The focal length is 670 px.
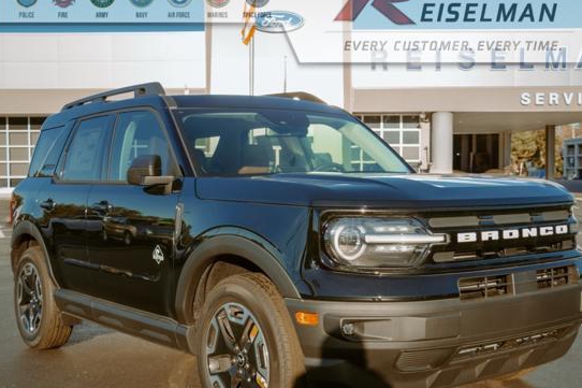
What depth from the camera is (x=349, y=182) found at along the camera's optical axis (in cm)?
346

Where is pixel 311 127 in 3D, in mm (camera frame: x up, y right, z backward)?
(488, 154, -4881)

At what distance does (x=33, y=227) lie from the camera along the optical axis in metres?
5.56

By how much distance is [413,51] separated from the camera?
30.7m

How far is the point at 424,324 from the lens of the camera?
3.00m

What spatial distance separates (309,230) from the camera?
125 inches

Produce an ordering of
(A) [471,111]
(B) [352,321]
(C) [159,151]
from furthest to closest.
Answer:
(A) [471,111] > (C) [159,151] > (B) [352,321]

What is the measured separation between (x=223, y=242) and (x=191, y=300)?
58 centimetres

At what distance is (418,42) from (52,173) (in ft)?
89.0

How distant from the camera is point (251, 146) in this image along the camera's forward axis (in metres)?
4.43

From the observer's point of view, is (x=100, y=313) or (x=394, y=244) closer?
(x=394, y=244)

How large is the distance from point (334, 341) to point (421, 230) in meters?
0.66

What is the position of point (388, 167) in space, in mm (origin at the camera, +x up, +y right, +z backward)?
(197, 712, -4861)

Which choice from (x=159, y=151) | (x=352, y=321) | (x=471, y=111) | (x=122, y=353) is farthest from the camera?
(x=471, y=111)

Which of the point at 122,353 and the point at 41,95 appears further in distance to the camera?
the point at 41,95

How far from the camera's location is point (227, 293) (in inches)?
141

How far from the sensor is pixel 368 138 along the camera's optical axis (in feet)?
17.1

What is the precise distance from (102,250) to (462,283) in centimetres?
258

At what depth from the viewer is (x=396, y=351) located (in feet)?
9.87

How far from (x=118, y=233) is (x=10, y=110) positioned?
31914 millimetres

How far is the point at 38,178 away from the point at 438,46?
27.3 meters

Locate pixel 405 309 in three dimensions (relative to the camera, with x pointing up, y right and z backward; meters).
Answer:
(-0.52, 0.52, -2.99)

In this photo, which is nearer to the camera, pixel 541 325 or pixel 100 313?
pixel 541 325
